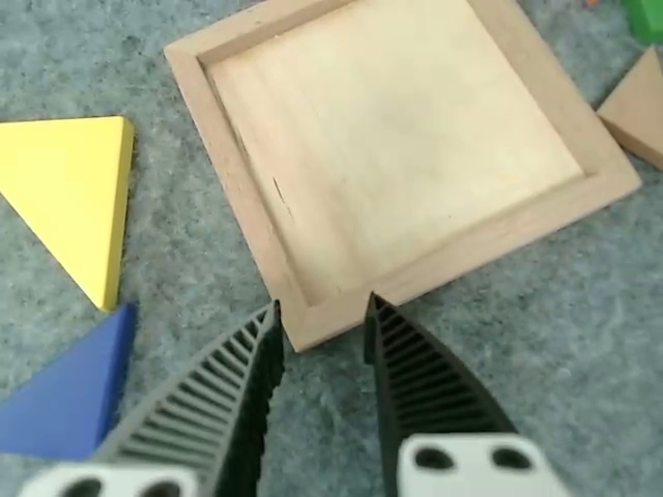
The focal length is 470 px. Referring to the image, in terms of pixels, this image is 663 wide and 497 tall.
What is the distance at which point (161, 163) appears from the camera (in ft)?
0.525

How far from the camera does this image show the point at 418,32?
0.158m

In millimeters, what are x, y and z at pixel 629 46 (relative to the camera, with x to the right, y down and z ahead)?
(97, -66, 150)

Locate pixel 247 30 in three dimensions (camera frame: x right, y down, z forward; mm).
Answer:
(-28, -76, 163)

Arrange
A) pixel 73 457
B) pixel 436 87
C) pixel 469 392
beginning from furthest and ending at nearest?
pixel 436 87 → pixel 73 457 → pixel 469 392

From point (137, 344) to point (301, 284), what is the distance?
0.055 meters

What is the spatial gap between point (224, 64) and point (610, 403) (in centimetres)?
16.2

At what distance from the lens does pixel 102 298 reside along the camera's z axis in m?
0.144

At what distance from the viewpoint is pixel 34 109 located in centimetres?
16.9

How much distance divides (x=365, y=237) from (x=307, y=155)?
3.4 cm

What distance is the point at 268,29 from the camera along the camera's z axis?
164 millimetres

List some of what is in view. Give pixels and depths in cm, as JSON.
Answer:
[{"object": "bare wooden tray", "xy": [233, 198], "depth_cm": 15.2}]

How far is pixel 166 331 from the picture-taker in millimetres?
148

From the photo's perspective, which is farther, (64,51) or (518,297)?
(64,51)

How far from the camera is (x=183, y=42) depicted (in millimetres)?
164

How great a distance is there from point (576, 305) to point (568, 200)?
3.2 cm

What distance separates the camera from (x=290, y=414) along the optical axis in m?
0.140

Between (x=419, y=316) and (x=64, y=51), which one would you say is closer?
(x=419, y=316)
